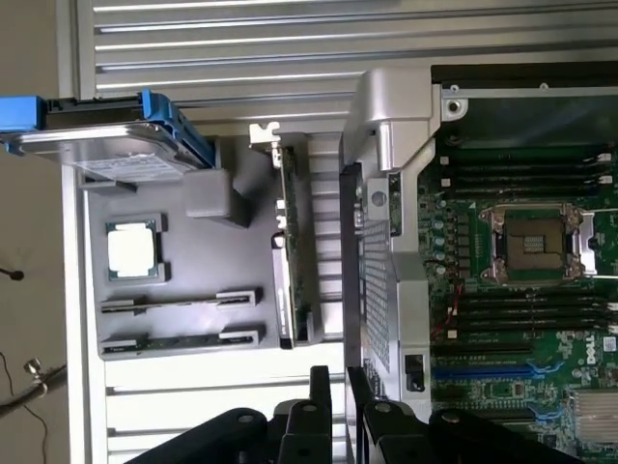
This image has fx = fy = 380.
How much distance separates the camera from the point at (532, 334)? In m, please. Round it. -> 0.35 m.
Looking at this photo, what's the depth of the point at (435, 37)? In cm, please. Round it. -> 38 cm.
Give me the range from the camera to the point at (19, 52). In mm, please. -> 1275 mm.
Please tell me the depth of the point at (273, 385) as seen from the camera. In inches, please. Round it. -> 15 in.
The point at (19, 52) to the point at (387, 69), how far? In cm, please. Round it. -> 157 cm.
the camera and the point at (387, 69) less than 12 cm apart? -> No.
